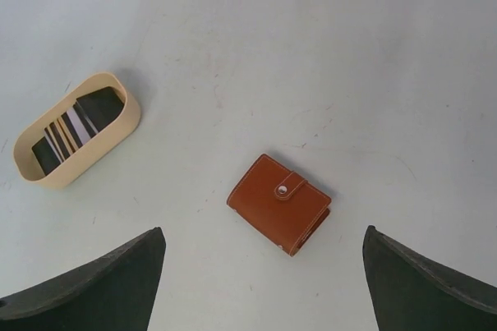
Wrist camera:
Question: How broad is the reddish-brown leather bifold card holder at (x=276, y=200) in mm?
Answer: Close to 108 mm.

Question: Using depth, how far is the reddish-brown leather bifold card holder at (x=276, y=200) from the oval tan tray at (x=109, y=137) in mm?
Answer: About 256 mm, straight-line.

